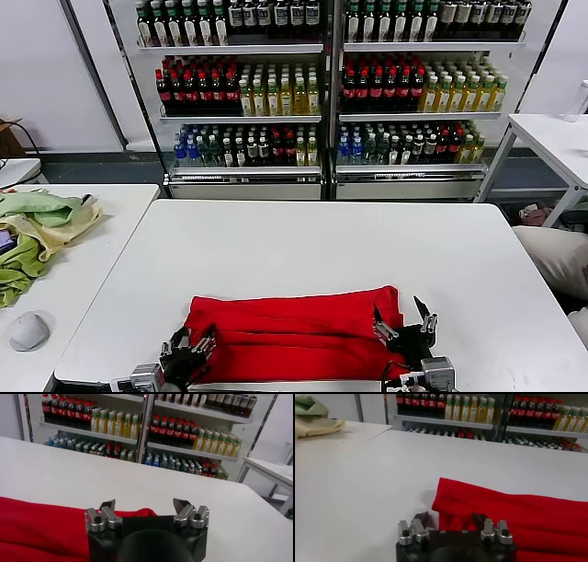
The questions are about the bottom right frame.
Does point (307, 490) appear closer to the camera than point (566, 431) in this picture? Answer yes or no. Yes.
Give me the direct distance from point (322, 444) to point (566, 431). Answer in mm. About 1715 mm.
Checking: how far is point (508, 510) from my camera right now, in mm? About 273 mm.
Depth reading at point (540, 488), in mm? About 345 mm.
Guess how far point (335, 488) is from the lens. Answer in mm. About 281 mm.
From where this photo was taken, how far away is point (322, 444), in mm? About 450 mm.
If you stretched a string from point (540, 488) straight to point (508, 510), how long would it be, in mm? About 133 mm.
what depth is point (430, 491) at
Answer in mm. About 300 mm.
